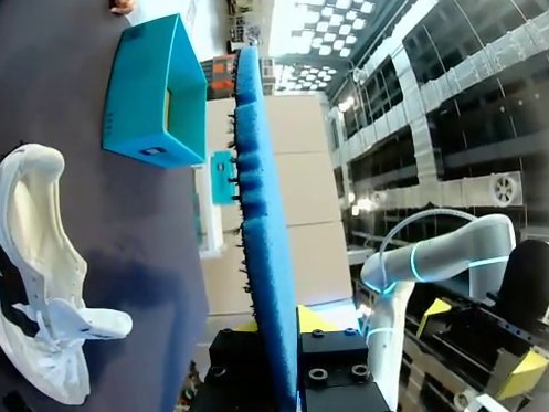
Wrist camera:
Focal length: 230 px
1. Estimate the true distance between the point at 439,365 and the point at 157,159. (in metres)
The vector from the point at 439,365 to the point at 157,159 has a length of 6.67 metres.
2. Estimate the true distance between the point at 213,125 and the point at 165,207. (in metres)
The vector from the point at 213,125 to the point at 165,207 has a length of 2.06 metres.
3. Estimate the true distance between the point at 346,158 and the point at 90,198. (in metres)
The vector from the point at 346,158 to the point at 90,198 has a length of 8.24 metres.
4. Find out if the point at 225,173 is farther than 4.1 metres from the camera
no
5. What is the distance between the camera and the point at 165,207? (in metres)
From the viewpoint of this photo, the point at 165,207 is 0.68 metres away.
6. Range to the point at 439,365? (in metres)
The point at 439,365 appears at a camera distance of 3.66 metres.
7. How far from the camera would you say the point at 346,158 is? (in metres)
The point at 346,158 sits 7.87 metres from the camera.
8. How much further away from here is the point at 157,159 than the point at 90,198? (in metres)
The camera's distance to the point at 157,159 is greater than its distance to the point at 90,198 by 0.23 metres.
